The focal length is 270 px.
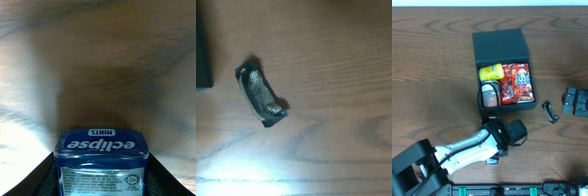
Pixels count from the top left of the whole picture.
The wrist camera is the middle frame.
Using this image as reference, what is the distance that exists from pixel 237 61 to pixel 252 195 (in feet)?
0.557

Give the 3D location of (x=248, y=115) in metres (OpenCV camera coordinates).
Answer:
(-0.058, 0.022, 0.332)

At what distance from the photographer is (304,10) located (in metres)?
0.329

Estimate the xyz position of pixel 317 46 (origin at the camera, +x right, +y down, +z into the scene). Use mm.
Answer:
(28, -64, 331)

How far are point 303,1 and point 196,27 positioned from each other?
0.136 metres

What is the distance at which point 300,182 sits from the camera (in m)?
0.336

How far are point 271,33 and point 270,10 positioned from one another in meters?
0.030

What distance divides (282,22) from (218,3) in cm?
8.6

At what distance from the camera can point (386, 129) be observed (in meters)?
0.335

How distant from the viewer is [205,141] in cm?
33.2

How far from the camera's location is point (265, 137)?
1.094ft

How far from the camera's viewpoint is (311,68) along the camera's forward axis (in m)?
0.331

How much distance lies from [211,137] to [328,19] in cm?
20.7

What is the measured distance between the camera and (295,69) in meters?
0.331

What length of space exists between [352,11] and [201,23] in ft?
0.622

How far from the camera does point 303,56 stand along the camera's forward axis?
0.331 meters

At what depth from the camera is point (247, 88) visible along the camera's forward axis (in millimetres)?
315

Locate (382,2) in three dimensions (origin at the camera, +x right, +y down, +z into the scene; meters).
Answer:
(0.106, -0.115, 0.330)
